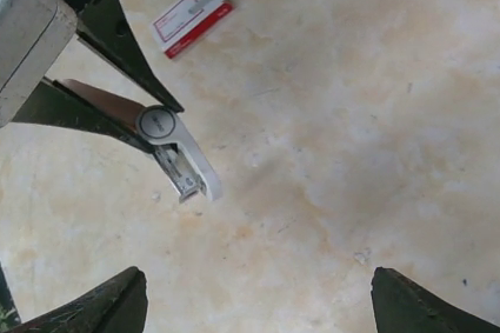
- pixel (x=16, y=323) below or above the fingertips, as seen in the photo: below
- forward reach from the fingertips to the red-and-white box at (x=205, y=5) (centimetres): 29.3
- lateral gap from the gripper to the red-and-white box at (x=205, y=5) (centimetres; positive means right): -5.2
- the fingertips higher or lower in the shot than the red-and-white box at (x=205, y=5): lower
